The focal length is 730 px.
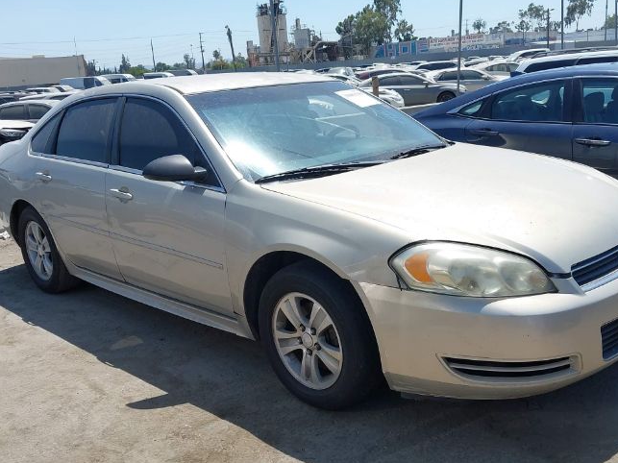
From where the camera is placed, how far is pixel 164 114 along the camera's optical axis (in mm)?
4489

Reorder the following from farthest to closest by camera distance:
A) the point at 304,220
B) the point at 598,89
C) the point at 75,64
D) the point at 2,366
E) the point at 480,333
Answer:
the point at 75,64, the point at 598,89, the point at 2,366, the point at 304,220, the point at 480,333

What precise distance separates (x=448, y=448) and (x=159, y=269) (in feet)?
6.85

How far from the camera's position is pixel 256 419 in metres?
3.67

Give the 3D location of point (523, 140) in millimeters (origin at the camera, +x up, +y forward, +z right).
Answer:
(834, 6645, 1967)

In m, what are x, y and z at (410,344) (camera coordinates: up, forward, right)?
(-0.49, 3.13, 0.44)

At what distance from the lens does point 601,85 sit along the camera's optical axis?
20.7ft

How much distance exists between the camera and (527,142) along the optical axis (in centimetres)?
662

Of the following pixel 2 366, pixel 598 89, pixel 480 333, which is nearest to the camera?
pixel 480 333

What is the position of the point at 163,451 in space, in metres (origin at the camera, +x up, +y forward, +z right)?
(-1.03, 3.43, -0.68)

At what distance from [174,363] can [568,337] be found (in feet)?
7.96

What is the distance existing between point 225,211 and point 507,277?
1.58 metres

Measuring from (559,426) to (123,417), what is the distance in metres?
2.18

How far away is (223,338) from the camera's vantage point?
480 cm

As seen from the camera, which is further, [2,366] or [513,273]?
[2,366]

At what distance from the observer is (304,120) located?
14.6 feet

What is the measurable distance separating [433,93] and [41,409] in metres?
21.2

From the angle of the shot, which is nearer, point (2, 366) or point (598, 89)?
point (2, 366)

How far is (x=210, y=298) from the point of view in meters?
4.15

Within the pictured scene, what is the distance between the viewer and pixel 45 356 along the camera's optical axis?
187 inches

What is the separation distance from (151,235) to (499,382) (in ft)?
7.53

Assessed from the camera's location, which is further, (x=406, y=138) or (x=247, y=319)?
(x=406, y=138)

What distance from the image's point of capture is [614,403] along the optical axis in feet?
11.2
